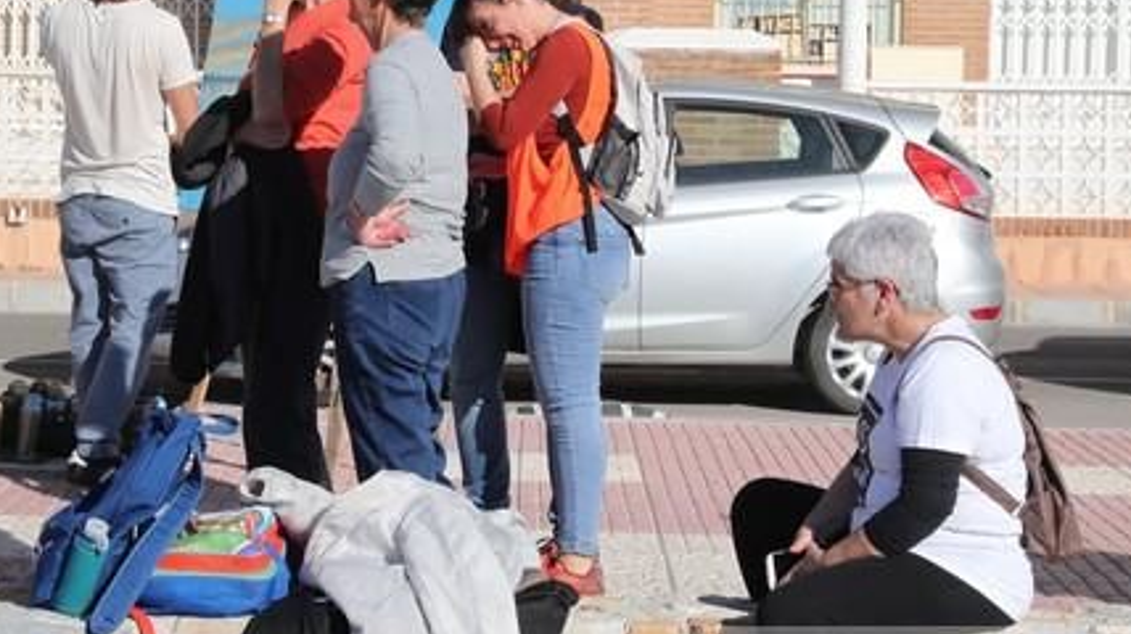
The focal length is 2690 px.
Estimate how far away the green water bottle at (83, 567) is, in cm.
599.2
